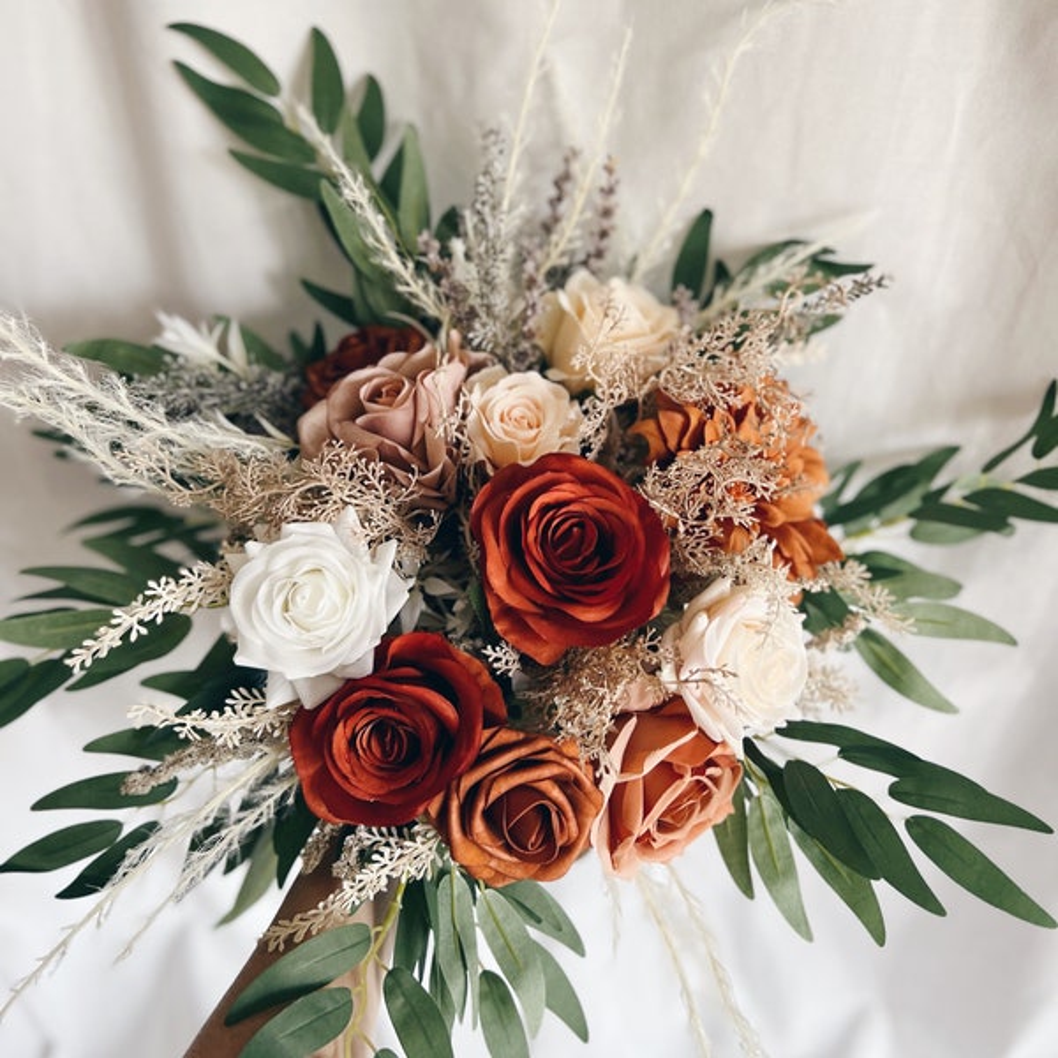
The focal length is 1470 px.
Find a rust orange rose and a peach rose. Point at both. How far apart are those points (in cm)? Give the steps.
Rust orange rose: at (395, 732), depth ≈ 59.9 cm
Peach rose: at (662, 787), depth ≈ 62.1 cm
Difference across the image ≈ 11.3 cm
Depth difference = 62.1 - 59.9 = 2.2 cm
Straight-line distance = √(difference across the image² + depth difference²) = √(11.3² + 2.2²) = 11.5 cm
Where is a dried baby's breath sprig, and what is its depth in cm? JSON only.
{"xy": [156, 609], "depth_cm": 58.5}
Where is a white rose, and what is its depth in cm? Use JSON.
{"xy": [312, 607], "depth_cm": 58.8}
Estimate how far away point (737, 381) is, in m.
0.64
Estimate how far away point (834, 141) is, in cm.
74.6
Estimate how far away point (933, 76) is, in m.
0.72
